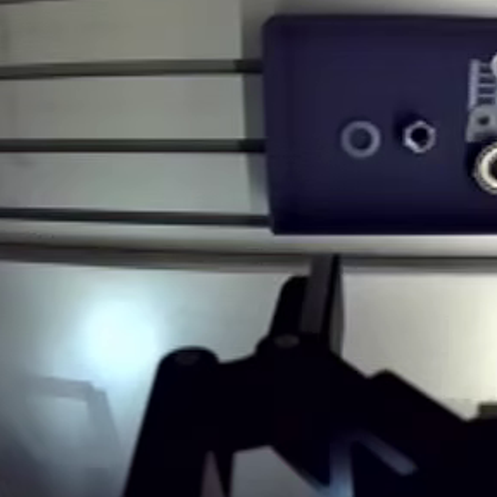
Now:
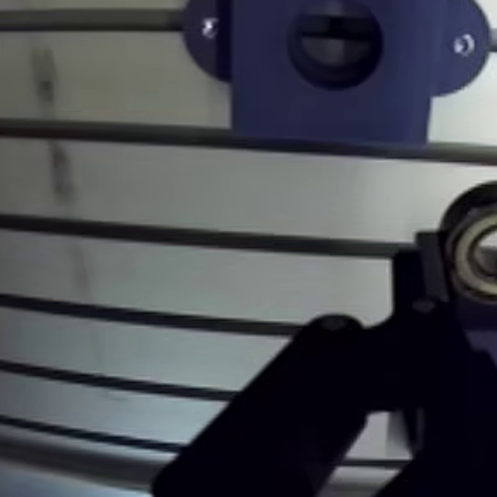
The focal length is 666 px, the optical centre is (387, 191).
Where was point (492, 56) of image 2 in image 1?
out of view
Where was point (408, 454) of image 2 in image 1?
[275, 206]
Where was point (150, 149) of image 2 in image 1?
out of view
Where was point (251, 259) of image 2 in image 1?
[128, 2]
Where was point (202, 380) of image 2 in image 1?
[95, 129]
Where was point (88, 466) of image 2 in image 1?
[7, 249]
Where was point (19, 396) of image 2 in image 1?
out of view
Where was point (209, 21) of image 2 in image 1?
out of view
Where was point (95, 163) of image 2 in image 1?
out of view
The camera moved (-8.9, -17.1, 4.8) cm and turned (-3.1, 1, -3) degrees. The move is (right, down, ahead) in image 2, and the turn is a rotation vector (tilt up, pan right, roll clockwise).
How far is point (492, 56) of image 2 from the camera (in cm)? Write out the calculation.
In image 1: out of view, so can't triangulate
Depth by eye ≈ 26.2 cm
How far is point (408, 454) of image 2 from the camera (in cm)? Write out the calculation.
In image 1: (275, 206)
Lens distortion: too large to triangulate
Depth by eye ≈ 36.5 cm
